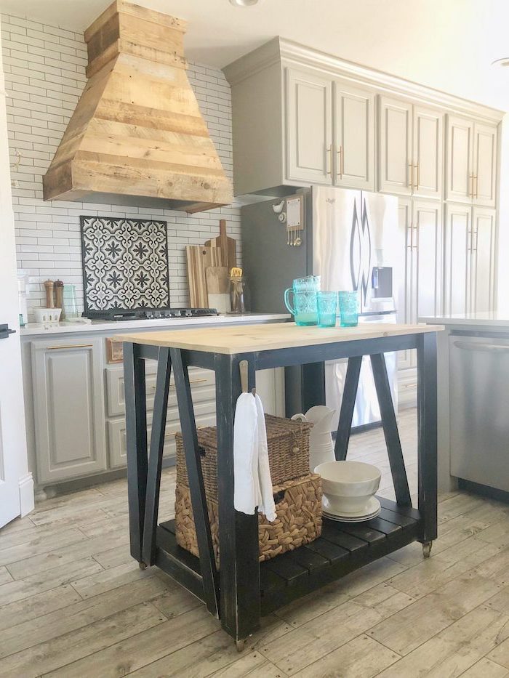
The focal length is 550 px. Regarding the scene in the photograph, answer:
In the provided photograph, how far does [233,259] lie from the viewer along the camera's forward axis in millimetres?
4145

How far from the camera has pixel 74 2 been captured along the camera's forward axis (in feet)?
9.96

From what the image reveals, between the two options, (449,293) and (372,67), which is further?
(449,293)

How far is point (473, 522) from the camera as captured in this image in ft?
7.97

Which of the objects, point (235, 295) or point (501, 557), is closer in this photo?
point (501, 557)

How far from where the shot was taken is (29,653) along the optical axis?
160 centimetres

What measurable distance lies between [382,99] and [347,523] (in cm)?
346

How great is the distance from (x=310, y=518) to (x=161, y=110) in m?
2.51

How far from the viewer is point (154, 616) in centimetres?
176

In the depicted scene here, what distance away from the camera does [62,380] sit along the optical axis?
2.86 m

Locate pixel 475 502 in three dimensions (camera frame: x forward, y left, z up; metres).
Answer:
(2.65, -1.06, -0.78)

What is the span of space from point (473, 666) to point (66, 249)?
2.95 metres

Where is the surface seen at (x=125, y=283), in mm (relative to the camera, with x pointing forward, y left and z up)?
(3643, 848, 368)

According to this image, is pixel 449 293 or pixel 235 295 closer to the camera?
pixel 235 295

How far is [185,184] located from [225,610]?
94.9 inches

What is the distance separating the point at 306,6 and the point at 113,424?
2.62 metres

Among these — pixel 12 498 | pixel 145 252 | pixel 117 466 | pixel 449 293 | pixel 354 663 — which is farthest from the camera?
pixel 449 293

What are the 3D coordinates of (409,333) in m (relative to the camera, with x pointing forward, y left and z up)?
(2.00, -0.56, 0.02)

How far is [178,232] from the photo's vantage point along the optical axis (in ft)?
12.8

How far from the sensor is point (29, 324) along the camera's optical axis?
9.70ft

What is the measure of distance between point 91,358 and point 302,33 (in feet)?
8.01

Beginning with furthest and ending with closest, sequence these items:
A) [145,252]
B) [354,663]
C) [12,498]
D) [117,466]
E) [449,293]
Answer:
[449,293] > [145,252] > [117,466] > [12,498] > [354,663]

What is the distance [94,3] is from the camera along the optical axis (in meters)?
3.06
